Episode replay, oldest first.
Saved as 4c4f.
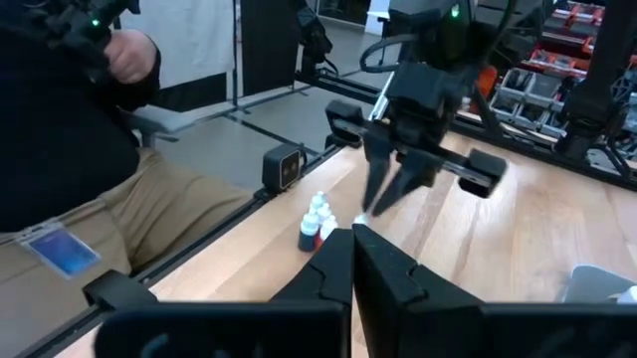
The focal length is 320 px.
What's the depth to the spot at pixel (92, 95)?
~59.5 cm

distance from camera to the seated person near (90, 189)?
~60.5 cm

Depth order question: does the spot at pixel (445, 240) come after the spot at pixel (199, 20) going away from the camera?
no

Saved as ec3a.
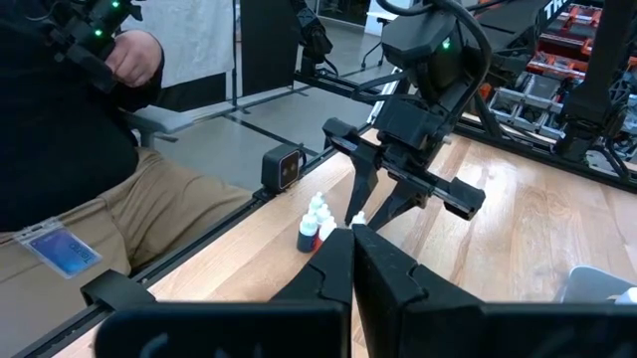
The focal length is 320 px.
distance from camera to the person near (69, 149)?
~56.5 cm

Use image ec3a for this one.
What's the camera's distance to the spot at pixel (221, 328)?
~3.6 cm

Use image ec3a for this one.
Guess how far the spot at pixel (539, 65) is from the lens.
~194.9 cm

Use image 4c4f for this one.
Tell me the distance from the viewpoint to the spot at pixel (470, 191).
~32.5 cm

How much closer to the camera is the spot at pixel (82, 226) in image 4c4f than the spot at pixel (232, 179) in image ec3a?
122.1 cm

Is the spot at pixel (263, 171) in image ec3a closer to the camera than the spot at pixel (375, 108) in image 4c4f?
yes

